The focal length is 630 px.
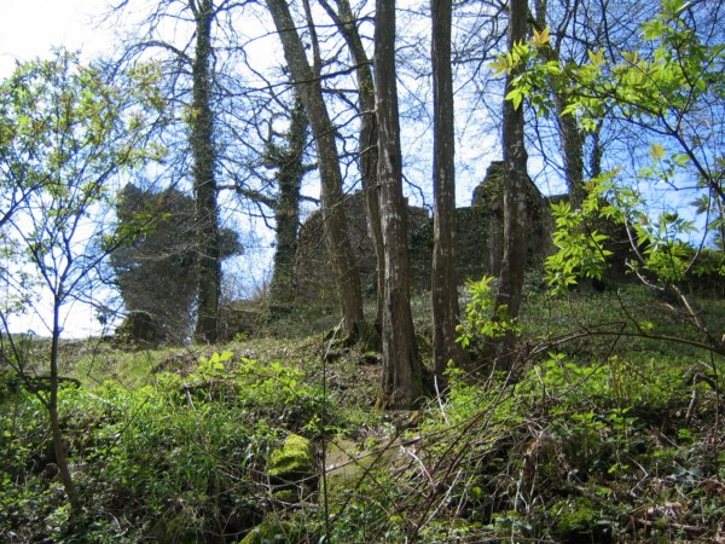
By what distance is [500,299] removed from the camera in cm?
819

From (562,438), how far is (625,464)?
0.38 meters

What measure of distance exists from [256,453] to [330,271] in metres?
7.81

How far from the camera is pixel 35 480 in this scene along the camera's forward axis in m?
4.96

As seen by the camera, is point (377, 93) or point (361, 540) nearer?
point (361, 540)

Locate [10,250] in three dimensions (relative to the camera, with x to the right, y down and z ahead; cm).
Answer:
(-275, -16, 489)

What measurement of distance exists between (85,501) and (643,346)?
8676mm

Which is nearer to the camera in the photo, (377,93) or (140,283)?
(377,93)

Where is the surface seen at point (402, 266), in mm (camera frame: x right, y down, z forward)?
(524, -70, 8109)

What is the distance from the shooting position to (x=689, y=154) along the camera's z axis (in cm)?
297

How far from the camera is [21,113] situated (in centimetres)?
468

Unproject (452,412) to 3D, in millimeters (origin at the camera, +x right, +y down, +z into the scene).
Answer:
(669, 1045, 4656)

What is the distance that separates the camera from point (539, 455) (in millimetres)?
3781

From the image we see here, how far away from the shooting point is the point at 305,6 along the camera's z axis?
11.6 meters

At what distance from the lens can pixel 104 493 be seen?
4.76 metres

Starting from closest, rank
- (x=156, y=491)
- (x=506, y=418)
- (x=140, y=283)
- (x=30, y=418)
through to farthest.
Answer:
(x=506, y=418) < (x=156, y=491) < (x=30, y=418) < (x=140, y=283)

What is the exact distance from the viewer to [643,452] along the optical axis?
386cm

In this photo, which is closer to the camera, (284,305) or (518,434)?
(518,434)

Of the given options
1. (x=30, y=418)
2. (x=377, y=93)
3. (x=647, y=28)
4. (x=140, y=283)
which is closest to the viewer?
(x=647, y=28)

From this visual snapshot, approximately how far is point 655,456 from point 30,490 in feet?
14.7

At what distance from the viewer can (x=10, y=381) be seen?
5723 mm

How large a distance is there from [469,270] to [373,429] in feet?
35.1

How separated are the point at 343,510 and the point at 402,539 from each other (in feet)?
1.67
